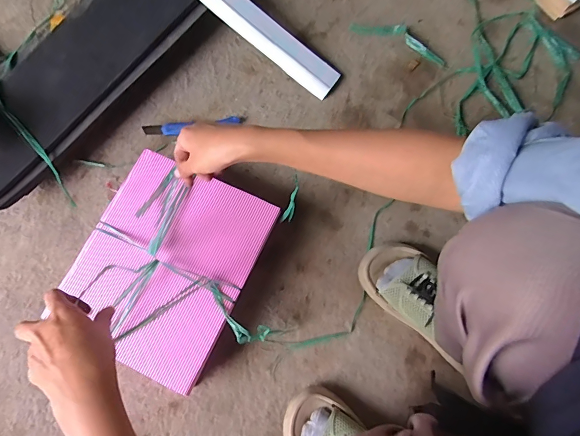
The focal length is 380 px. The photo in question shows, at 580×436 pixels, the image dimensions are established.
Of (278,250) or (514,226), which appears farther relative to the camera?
(278,250)

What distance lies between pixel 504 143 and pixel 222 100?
0.511 m

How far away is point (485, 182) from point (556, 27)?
684 mm

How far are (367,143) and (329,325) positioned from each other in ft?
1.139

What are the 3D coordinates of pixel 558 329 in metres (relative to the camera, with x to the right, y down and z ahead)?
(0.153, 0.064, 0.227)

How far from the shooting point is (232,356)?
586 millimetres

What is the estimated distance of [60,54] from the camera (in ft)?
1.991

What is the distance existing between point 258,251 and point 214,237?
0.069 m

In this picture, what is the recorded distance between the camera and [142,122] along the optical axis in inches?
26.41

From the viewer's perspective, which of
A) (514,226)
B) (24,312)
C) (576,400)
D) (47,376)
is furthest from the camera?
(24,312)

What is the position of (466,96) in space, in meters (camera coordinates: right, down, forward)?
(0.309, -0.213, 0.698)

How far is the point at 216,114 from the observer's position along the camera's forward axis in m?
0.683

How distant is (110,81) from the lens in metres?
0.625

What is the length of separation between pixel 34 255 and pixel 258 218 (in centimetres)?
37.2

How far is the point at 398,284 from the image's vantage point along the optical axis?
568 millimetres

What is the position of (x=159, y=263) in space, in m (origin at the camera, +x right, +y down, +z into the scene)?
(-0.181, 0.063, 0.520)

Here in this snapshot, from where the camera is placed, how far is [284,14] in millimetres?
750

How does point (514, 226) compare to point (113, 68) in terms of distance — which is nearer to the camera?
point (514, 226)

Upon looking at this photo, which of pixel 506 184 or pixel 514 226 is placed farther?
pixel 506 184

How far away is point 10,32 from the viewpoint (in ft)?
2.257

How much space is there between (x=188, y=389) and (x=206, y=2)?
0.622m

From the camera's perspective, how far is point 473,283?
0.850 ft

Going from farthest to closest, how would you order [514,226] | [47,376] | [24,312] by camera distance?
[24,312] > [47,376] > [514,226]
